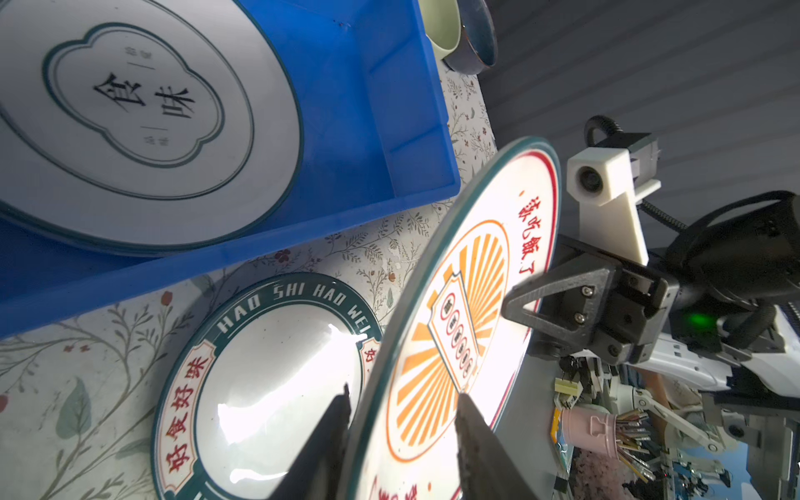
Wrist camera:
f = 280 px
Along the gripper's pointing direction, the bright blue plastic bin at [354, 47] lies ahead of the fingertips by thirty-six centimetres.
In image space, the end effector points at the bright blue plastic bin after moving up.
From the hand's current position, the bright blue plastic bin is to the left.
